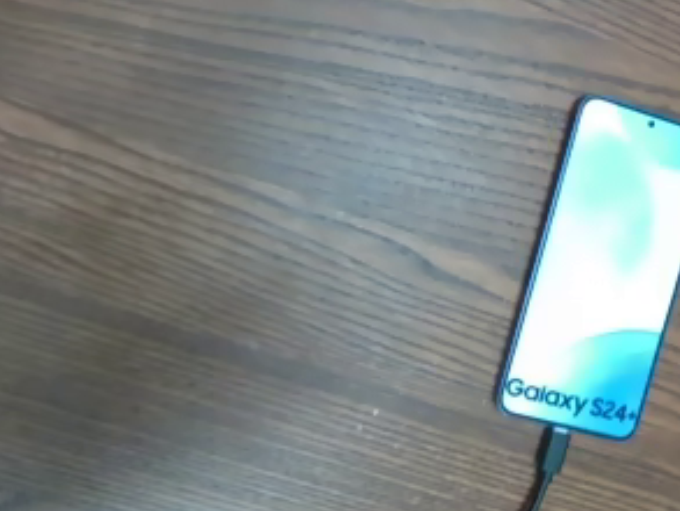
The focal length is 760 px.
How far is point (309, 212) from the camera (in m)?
0.343
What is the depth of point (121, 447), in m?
0.337
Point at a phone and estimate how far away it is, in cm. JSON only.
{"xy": [637, 159], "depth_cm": 36.1}
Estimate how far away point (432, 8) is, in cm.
34.6
